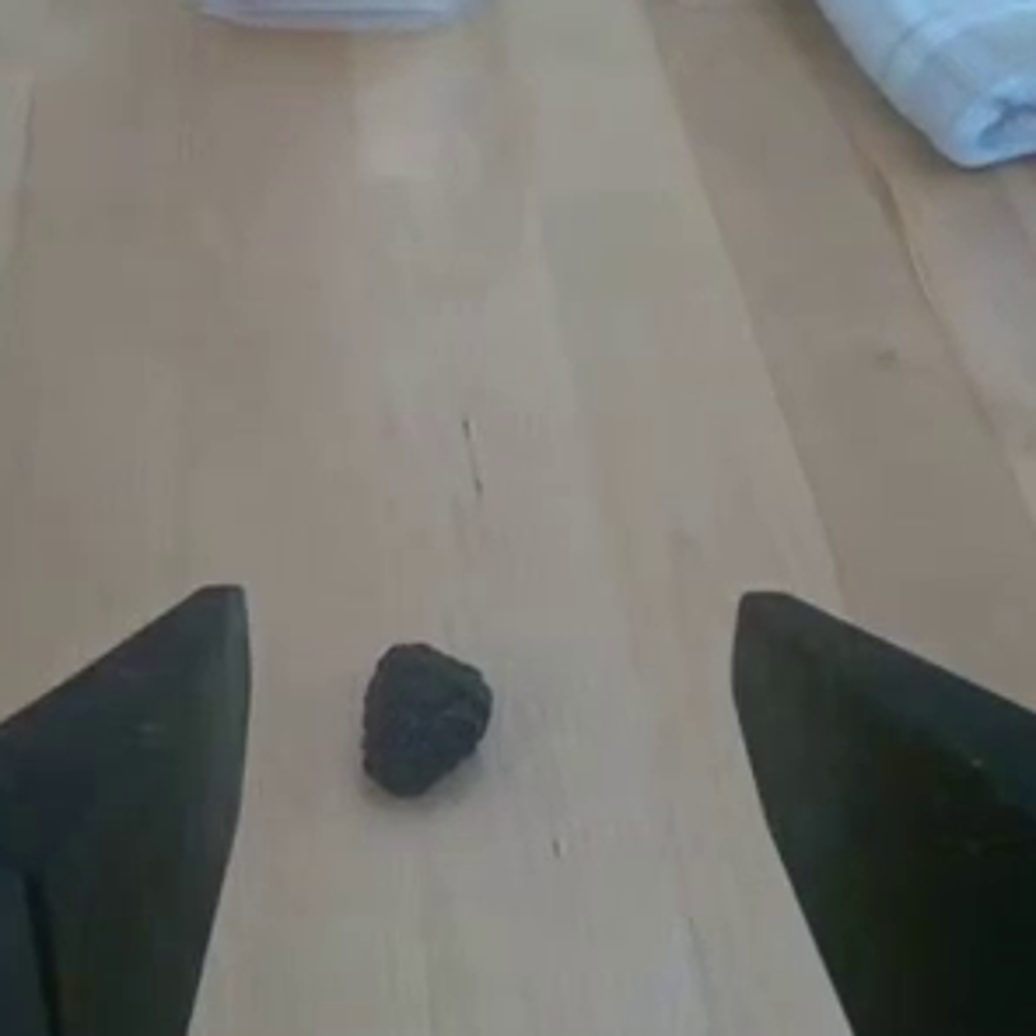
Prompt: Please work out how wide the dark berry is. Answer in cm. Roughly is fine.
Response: Approx. 2cm

